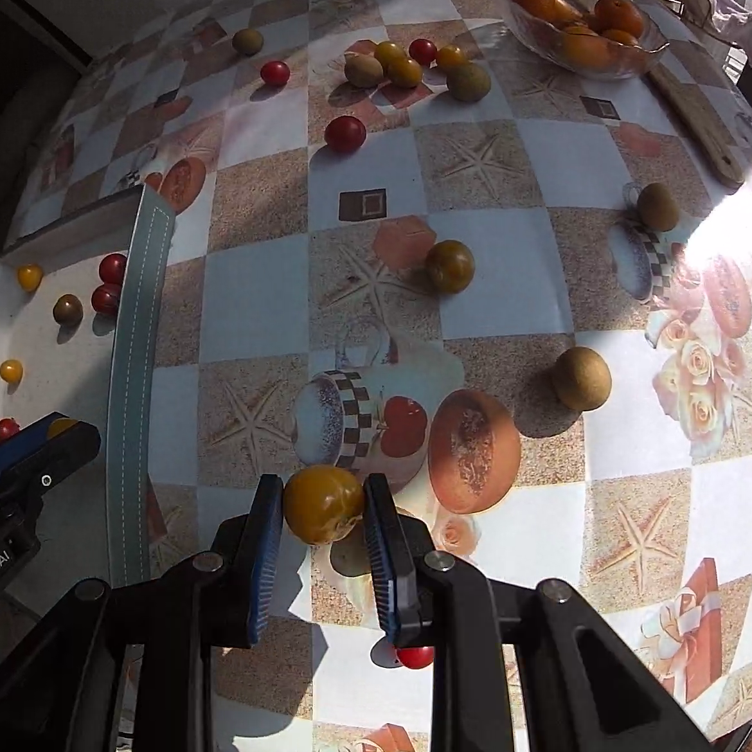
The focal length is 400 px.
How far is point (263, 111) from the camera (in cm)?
22.7
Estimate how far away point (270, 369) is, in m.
0.19
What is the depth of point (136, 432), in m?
0.21
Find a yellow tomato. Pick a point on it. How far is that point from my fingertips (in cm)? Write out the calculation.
Where the fingertips would meet: at (323, 496), depth ≈ 12.9 cm
Yellow tomato: at (324, 498), depth ≈ 10.9 cm
Forward = object depth − fingertip depth = 10.9 − 12.9 = -2.0 cm
Right of the fingertips ≈ 0.0 cm
Down from the fingertips ≈ -0.5 cm
Distance = √(forward² + right² + down²) = √((-2.0)² + 0.0² + (-0.5)²) = 2.1 cm
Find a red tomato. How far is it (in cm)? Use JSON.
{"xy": [346, 132], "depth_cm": 18.4}
